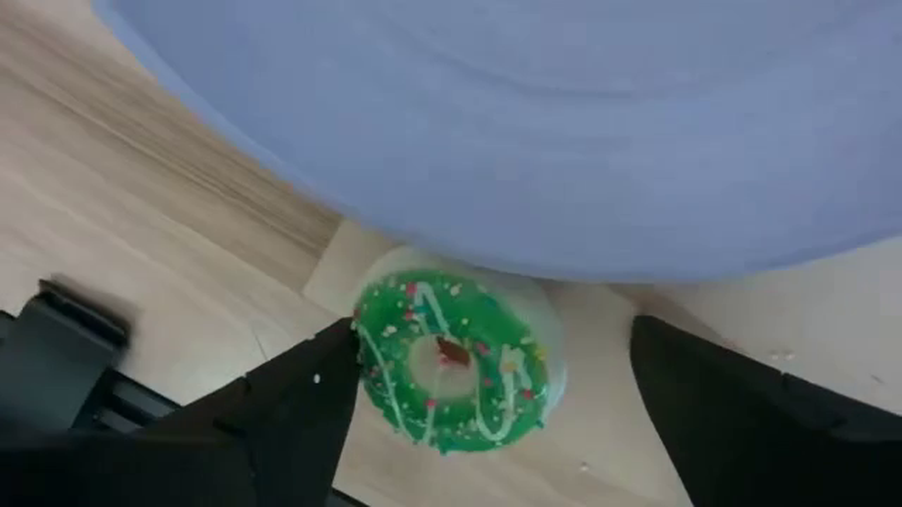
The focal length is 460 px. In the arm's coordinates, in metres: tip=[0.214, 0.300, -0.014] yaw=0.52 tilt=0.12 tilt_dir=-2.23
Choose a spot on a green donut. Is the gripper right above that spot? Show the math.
Green donut: at (450, 362)
Where the gripper would land: (496, 334)
Error right in the picture ≈ -0.010 m
Error up in the picture ≈ 0.001 m
Picture right, in the arm's axes = (cos(yaw), sin(yaw)) = (cos(0.52), sin(0.52)) = (0.868, 0.497)
Picture up, in the arm's axes = (-sin(yaw), cos(yaw)) = (-0.497, 0.868)
Move = error right × picture right + error up × picture up = -0.010 × (0.868, 0.497) + 0.001 × (-0.497, 0.868) = (-0.009, -0.004) m
Goal = tip + move = (0.214, 0.300) + (-0.009, -0.004) = (0.205, 0.296) m
Distance to move = √((-0.009)² + (-0.004)²) = 0.010 m
Lined up (within 0.02 m)? 0.010 < 0.02, so yes
